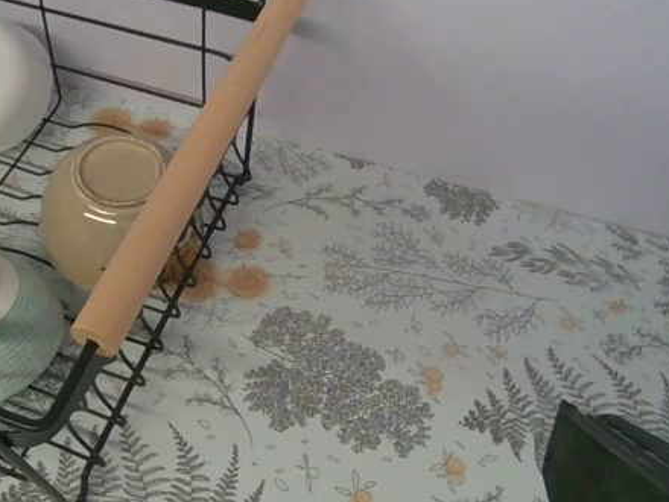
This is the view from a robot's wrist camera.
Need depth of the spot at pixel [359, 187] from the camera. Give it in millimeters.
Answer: 541 mm
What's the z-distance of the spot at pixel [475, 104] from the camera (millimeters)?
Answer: 487 mm
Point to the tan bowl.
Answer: [105, 210]
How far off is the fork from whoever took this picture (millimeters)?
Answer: can't see any fork
